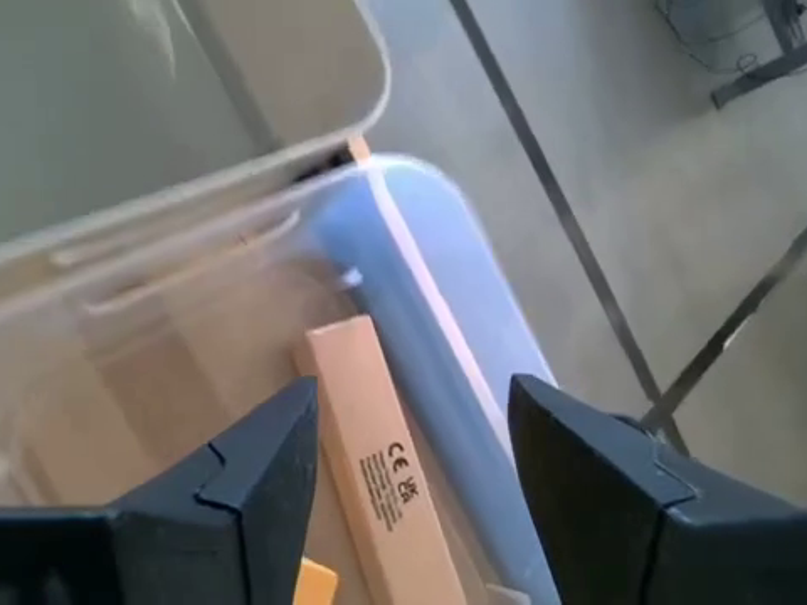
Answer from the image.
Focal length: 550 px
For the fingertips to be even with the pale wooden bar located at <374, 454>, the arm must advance 3 in.
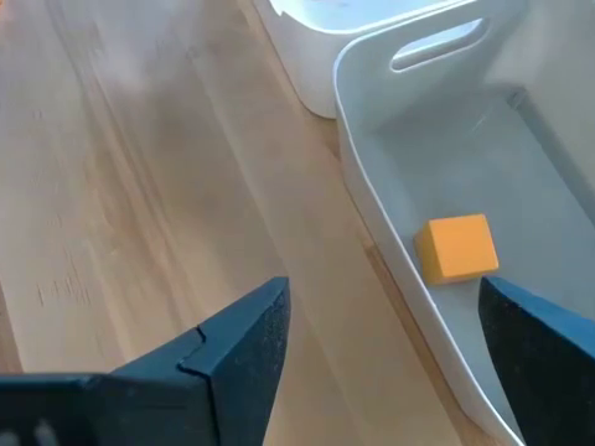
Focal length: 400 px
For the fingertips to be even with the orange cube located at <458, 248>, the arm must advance 4 in.
